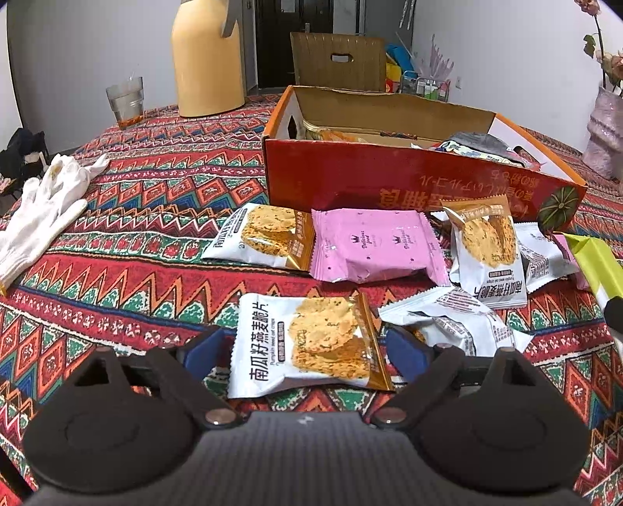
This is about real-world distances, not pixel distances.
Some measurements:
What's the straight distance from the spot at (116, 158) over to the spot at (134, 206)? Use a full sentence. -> A string stretched from the spot at (116, 158) to the spot at (134, 206) would measure 19.4 cm.
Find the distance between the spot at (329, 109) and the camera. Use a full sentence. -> The range from the camera to the spot at (329, 109) is 37.6 cm.
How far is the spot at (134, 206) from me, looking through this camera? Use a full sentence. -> From the lens, the spot at (134, 206) is about 26.1 cm away.
